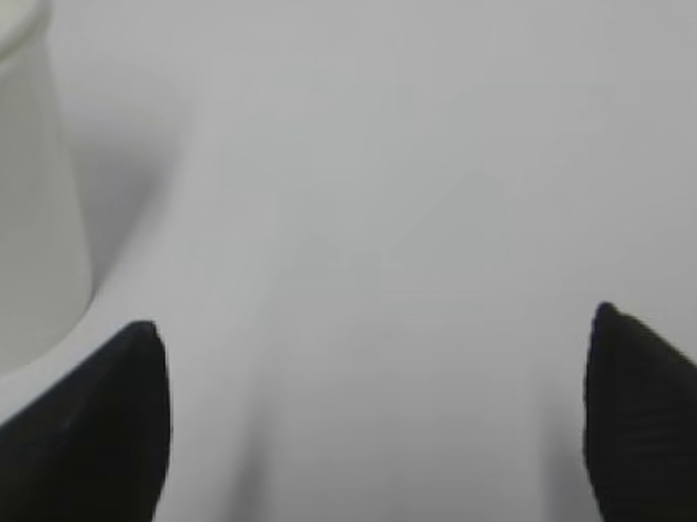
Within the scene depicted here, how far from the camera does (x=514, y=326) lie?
8.62 inches

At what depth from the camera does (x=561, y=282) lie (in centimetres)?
22.8

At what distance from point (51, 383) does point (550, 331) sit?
132mm

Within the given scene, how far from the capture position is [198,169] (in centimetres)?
26.9

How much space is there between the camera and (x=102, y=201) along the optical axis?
0.26 meters

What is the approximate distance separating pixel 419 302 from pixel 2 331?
0.356 ft

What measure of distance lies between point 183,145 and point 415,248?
94 millimetres

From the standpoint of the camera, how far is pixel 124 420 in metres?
0.10

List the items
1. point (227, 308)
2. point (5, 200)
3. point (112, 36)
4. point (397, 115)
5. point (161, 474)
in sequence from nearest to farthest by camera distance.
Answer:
point (161, 474), point (5, 200), point (227, 308), point (397, 115), point (112, 36)

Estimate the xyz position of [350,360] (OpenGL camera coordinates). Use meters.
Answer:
(0.001, -0.026, -0.214)

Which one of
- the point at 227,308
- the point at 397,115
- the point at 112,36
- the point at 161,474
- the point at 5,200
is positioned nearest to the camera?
the point at 161,474

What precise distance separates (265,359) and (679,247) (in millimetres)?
127

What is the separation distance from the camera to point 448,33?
32.2 centimetres

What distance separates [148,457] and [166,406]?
1.0cm

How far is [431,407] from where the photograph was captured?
0.667 ft

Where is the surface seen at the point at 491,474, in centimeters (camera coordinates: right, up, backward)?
(3.4, -5.0, -19.0)

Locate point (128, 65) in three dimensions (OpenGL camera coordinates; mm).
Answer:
(-86, 77, -313)

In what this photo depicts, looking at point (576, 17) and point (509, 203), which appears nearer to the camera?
point (509, 203)

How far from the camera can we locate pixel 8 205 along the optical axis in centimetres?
18.2

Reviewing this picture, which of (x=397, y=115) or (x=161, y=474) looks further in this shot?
(x=397, y=115)

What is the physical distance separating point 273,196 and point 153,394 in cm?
15.0

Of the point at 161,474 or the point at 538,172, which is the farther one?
the point at 538,172

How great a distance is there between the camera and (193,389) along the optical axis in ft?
0.69
